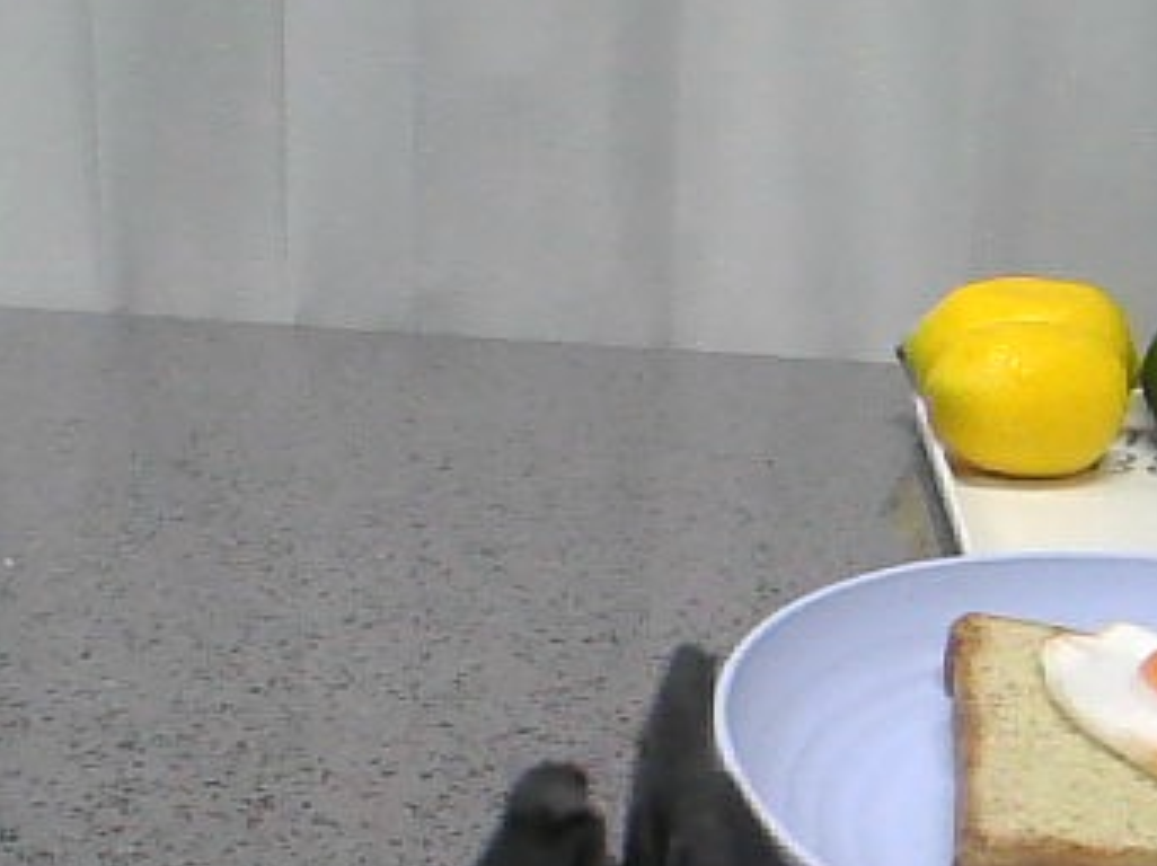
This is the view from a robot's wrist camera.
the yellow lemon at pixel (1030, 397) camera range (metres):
0.572
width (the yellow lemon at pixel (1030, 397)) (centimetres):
6.8
